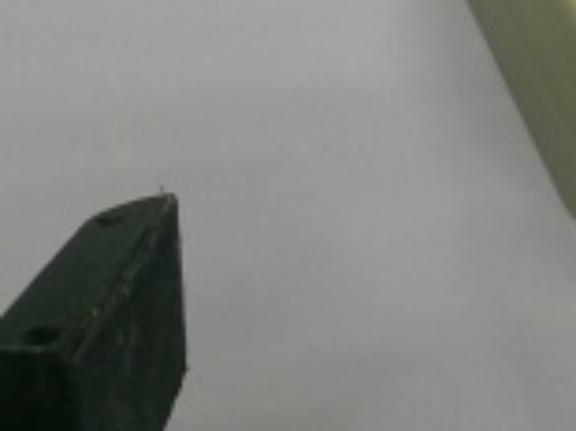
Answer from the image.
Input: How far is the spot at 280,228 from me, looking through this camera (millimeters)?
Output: Approximately 160 millimeters
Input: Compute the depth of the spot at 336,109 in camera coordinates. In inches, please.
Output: Approximately 7.1 inches
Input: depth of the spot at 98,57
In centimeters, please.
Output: Approximately 18.6 centimeters
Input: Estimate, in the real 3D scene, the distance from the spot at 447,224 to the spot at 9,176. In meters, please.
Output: Approximately 0.089 meters
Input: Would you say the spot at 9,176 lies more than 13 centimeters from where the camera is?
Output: Yes
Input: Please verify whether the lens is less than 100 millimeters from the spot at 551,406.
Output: No
